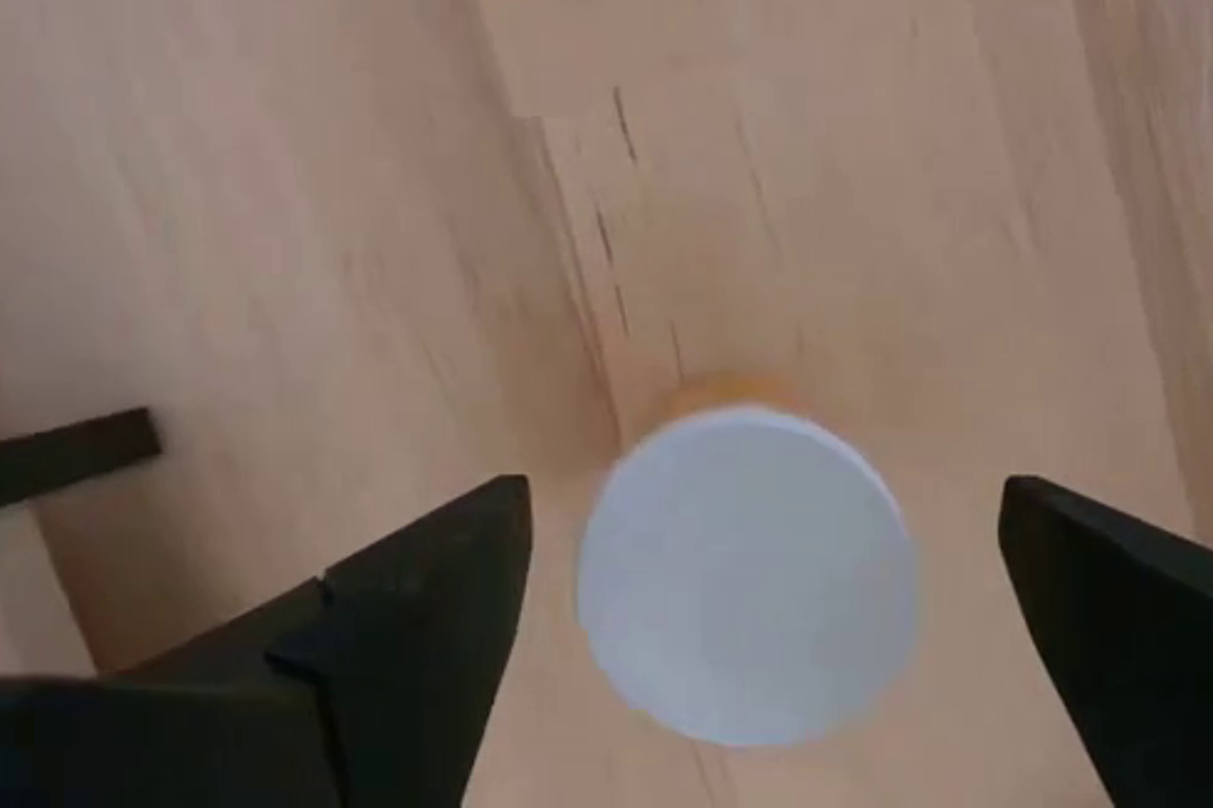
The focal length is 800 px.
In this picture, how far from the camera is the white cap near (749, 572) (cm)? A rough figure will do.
10

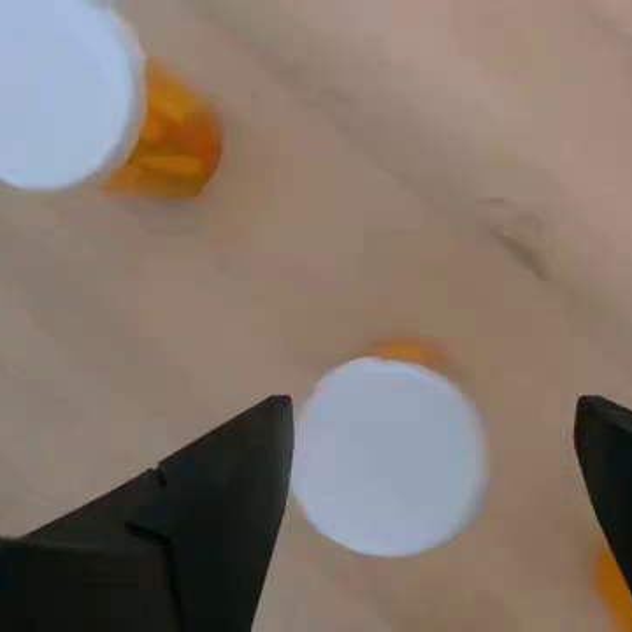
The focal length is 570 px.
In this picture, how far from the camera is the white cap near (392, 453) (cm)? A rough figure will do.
12

